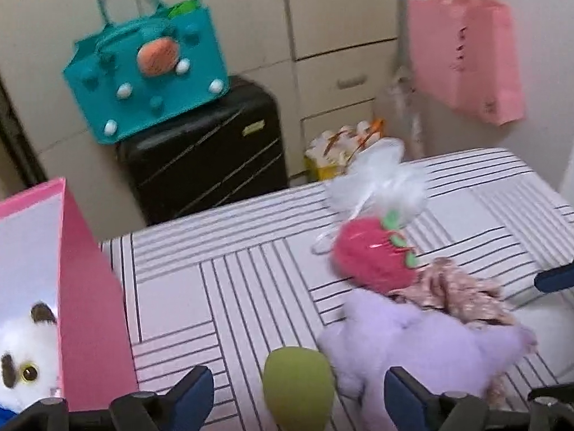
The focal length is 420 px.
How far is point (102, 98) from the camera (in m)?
0.682
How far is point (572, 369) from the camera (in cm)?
23.5
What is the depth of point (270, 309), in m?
0.295
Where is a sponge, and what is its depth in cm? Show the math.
Position in the image: (297, 391)
Opposite edges: (263, 395), (336, 395)
Span in pixels = 336 − 263 = 73 px
Actual span ≈ 4.0 cm
Depth = focal length × actual span / span in pixels = 420 × 4.0 / 73 = 23.0 cm
